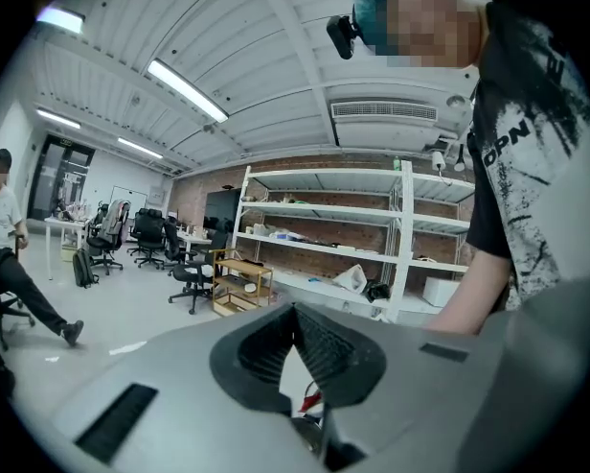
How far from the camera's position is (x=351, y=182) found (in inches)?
64.89

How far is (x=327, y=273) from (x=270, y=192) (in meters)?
1.654

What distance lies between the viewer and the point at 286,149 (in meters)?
2.346

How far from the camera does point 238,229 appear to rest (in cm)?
191.3

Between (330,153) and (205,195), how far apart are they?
10.211 ft

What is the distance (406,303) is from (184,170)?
19.715 feet

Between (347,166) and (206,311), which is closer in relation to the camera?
(206,311)

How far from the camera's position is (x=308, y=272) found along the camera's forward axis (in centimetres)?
211.1

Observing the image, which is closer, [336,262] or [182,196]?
[336,262]

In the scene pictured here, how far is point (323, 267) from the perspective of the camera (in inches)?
80.32

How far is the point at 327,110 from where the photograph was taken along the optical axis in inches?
55.75

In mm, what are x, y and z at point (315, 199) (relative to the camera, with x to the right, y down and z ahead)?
(315, -571, 2142)

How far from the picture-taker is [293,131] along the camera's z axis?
2.167 metres

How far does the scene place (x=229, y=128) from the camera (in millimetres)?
2136

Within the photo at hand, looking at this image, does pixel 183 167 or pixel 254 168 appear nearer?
pixel 254 168

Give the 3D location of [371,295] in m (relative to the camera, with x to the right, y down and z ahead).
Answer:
(0.705, 0.553, 1.200)

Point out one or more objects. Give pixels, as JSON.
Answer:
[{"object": "tea bag", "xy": [310, 402]}]

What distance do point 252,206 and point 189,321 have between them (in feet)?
5.278
